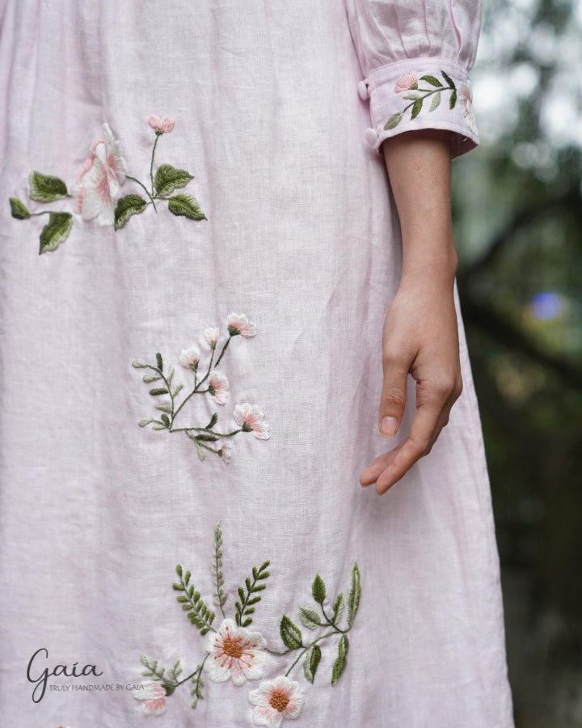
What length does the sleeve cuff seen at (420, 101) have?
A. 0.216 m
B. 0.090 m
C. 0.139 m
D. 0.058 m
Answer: B.
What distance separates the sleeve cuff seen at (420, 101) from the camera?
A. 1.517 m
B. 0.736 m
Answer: B.
